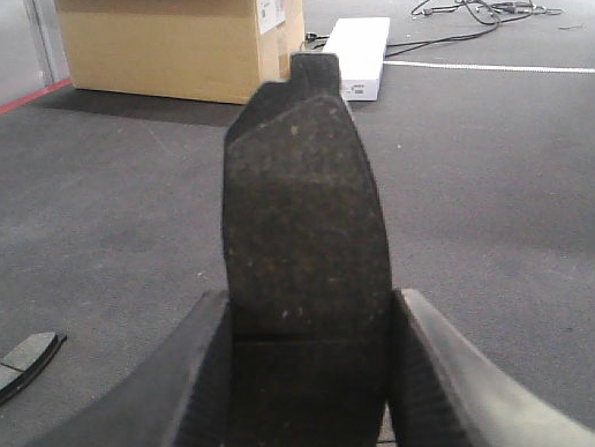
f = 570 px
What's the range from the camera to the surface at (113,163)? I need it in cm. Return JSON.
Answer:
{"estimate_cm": 91.1}
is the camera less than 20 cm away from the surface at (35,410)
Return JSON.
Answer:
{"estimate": false}
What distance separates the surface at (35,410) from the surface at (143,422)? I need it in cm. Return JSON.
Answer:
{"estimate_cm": 47.2}
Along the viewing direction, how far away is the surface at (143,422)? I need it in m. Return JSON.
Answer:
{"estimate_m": 0.076}
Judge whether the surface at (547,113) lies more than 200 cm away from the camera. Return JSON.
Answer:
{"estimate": false}
